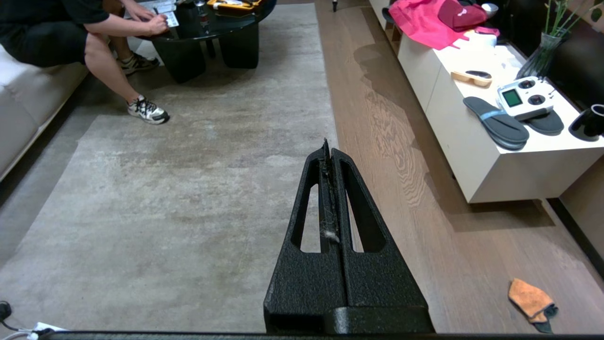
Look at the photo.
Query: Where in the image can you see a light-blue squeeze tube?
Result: I can't tell, because I don't see any light-blue squeeze tube.
Query: Find any cloth and give the pixel.
Result: (531,299)
